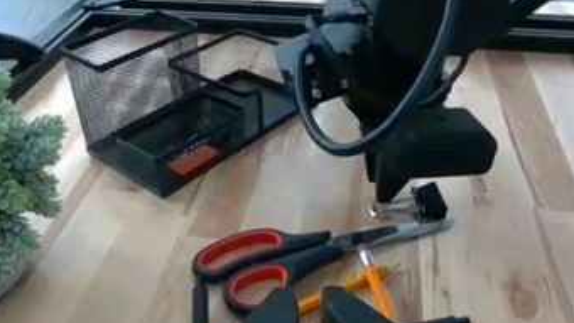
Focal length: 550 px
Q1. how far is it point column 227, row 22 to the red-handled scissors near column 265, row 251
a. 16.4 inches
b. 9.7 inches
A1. a. 16.4 inches

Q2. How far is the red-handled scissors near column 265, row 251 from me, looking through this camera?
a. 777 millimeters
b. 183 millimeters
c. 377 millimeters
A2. c. 377 millimeters

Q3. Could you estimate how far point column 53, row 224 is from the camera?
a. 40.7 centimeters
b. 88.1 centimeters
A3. a. 40.7 centimeters

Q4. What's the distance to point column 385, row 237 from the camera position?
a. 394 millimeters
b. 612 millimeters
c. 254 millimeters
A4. a. 394 millimeters

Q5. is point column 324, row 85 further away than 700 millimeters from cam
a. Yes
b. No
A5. b. No

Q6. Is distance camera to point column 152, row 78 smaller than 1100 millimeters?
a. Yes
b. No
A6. a. Yes

